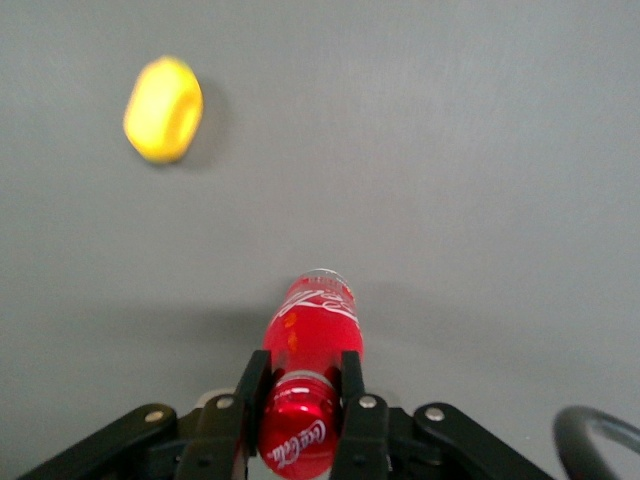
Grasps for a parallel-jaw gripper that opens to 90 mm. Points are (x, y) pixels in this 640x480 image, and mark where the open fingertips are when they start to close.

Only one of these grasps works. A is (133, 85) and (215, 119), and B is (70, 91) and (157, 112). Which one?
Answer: A

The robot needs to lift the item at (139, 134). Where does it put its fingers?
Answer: [[133, 91], [204, 140]]

